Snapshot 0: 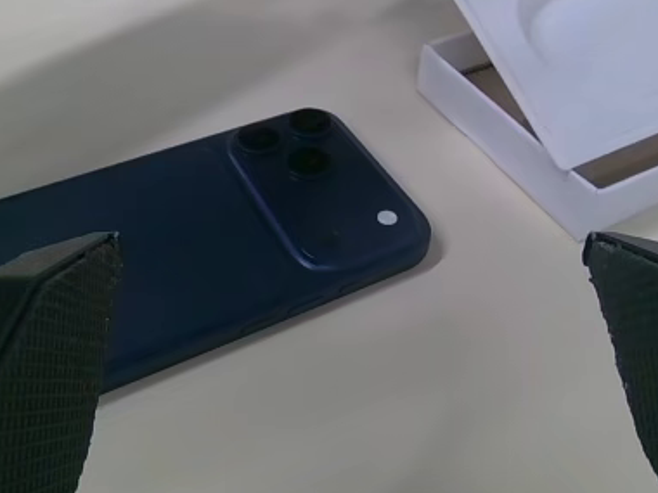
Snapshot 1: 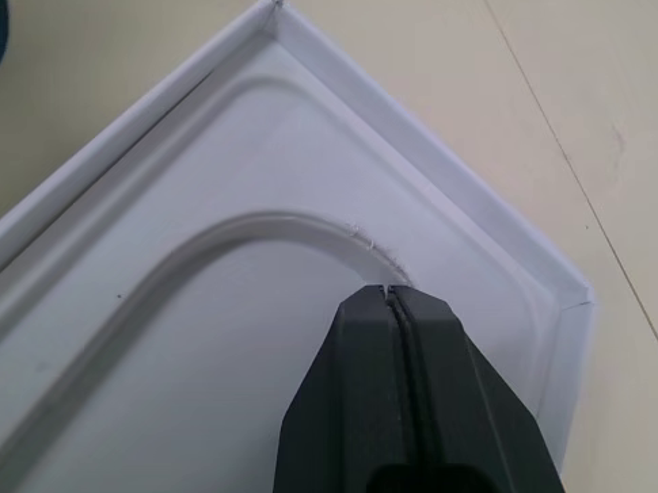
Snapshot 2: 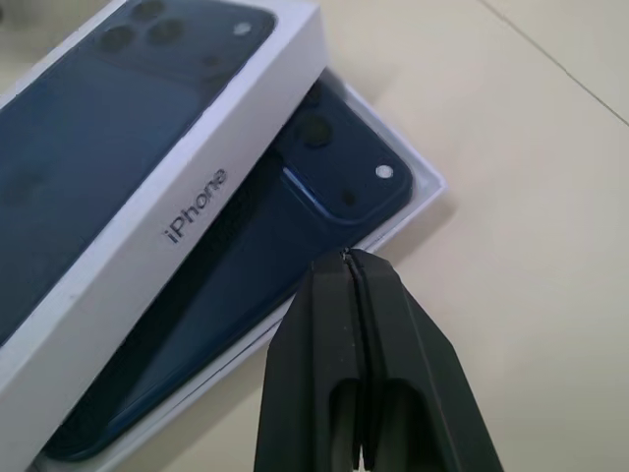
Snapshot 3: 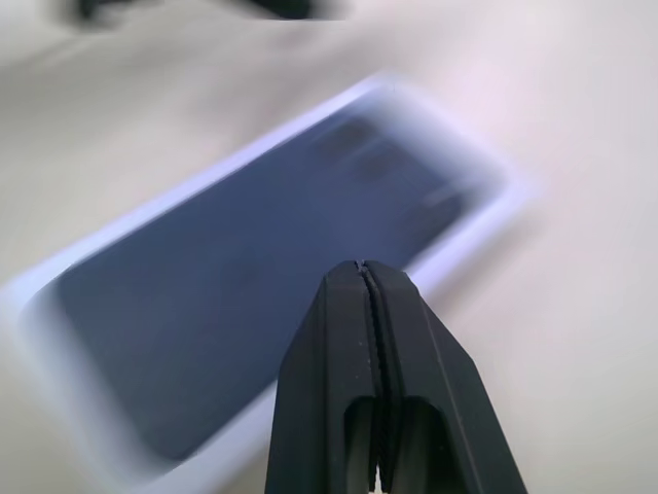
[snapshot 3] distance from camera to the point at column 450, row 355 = 0.066 metres
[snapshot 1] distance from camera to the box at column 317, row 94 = 0.123 metres
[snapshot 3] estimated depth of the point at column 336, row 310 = 0.071 metres
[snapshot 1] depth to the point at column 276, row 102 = 0.117 metres
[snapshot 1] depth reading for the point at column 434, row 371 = 0.064 metres
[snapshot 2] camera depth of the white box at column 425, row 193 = 0.146 metres
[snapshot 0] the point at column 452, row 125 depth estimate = 0.247 metres
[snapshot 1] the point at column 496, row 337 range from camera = 0.116 metres
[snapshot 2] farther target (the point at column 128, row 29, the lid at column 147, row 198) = the point at column 128, row 29
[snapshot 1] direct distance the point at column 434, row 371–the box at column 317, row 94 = 0.079 metres
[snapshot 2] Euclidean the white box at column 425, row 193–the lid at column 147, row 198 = 0.097 metres
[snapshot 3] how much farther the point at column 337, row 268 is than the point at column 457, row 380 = 0.024 metres
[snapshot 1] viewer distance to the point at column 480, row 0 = 0.191 metres
